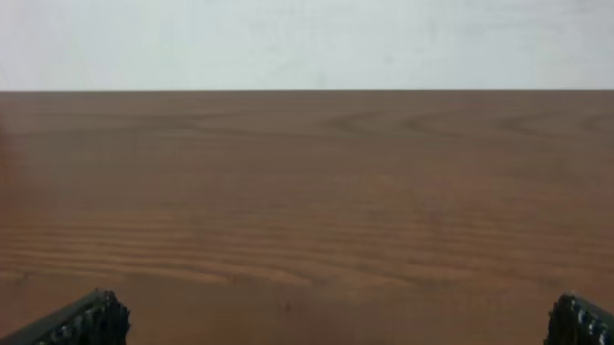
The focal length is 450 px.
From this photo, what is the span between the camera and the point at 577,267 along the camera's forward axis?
318 mm

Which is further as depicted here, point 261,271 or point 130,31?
point 130,31

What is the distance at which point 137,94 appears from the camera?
2.082ft

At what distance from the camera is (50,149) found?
20.37 inches

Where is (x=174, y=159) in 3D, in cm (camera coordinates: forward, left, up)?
(48.4, 13.9, 1.4)

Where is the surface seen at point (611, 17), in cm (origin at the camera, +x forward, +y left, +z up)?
(52.2, -37.9, 19.3)

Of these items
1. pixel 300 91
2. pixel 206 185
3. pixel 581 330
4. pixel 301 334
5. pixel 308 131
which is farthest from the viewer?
pixel 300 91

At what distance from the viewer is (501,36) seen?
0.551 meters

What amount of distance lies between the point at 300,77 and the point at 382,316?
0.392 meters

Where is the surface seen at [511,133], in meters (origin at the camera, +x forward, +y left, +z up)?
(0.489, -0.231, 0.044)

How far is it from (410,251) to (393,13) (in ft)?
1.098

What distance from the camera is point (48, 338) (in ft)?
0.257

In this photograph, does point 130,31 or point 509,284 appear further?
point 130,31

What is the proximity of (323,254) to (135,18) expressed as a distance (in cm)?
42.9

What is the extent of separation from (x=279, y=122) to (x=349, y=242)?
0.749 ft

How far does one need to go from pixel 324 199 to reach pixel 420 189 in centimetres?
8.9

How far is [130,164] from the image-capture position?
478 mm

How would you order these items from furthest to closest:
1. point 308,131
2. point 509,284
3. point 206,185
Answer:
point 308,131
point 206,185
point 509,284

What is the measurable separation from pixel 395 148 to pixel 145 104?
0.340 m

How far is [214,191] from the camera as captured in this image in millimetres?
430

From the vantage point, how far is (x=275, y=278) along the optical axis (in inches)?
13.01

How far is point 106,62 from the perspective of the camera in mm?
630

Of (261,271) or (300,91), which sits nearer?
(261,271)
